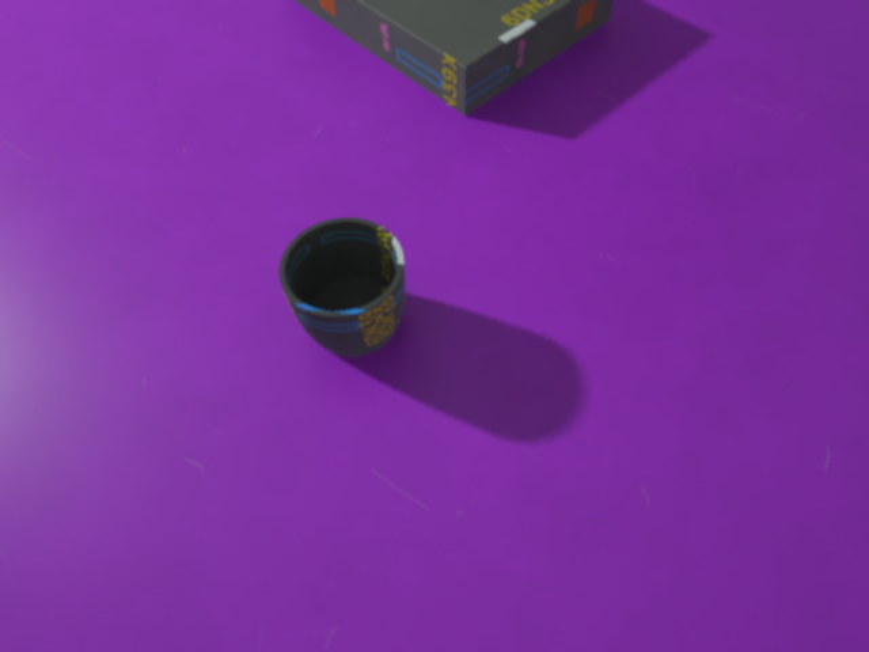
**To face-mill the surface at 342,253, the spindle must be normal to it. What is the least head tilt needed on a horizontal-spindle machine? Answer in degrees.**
6

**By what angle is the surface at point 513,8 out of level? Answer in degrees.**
0

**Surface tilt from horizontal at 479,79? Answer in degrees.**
90

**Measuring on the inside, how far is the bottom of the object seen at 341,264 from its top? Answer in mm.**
35

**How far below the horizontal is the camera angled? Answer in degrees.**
57

